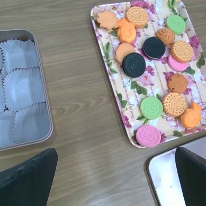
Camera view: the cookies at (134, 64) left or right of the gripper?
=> Right
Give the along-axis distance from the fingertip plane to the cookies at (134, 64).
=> 26.0 cm
